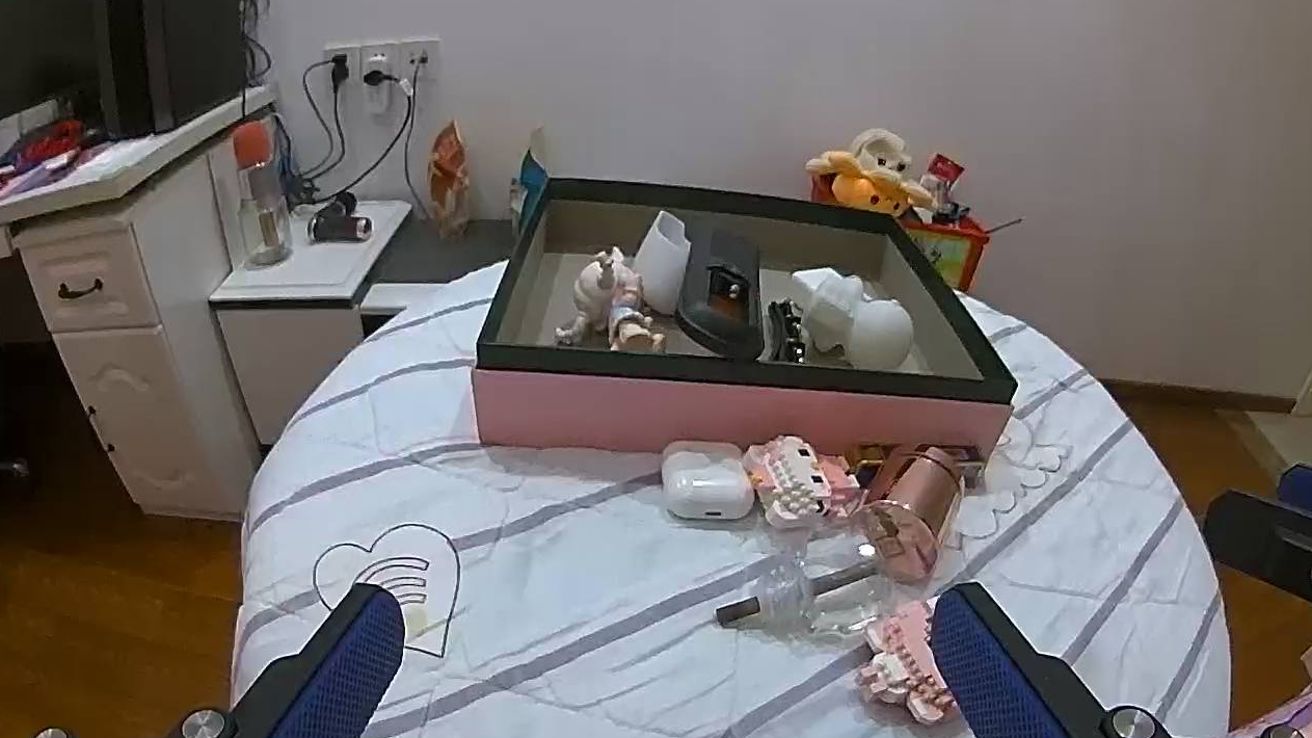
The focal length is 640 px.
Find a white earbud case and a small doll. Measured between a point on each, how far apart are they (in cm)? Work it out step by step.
White earbud case: at (702, 478), depth: about 29.5 cm
Small doll: at (611, 301), depth: about 37.5 cm
Gap across the image: about 10.7 cm
Depth gap = 37.5 - 29.5 = 8.0 cm
Straight-line distance = sqrt(gap across the image^2 + depth gap^2) = sqrt(10.7^2 + 8.0^2) = 13.4 cm
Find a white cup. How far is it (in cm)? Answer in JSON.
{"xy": [661, 257], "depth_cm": 40.6}
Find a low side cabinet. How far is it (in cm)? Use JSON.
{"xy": [313, 301], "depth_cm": 95.3}
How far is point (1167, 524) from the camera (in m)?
0.31
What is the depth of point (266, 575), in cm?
23.8
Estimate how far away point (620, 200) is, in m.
0.48
